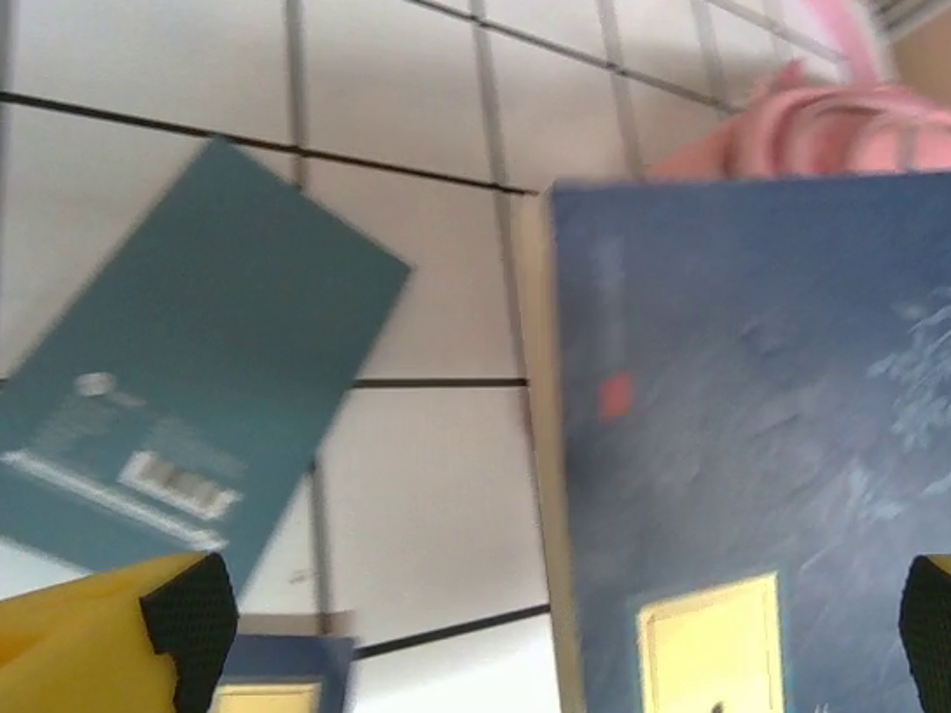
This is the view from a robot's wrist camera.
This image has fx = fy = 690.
[request] If the shiny gold label at (712, 685) slid steadily leftward across the picture while the book at (165, 418) stayed put, would their side-to-side gap shrink at first?
[reply] yes
[request] From the camera's angle, does the book at (165, 418) head right if it's pushed at the shiny gold label at (712, 685)?
[reply] yes
[request] Ranking the objects by how close they appear to the image's bottom edge, closest first, does the book at (165, 418) rank above the shiny gold label at (712, 685)?
[reply] no
[request] Would it be accurate to say the shiny gold label at (712, 685) is farther from the camera than the book at (165, 418)?
[reply] no
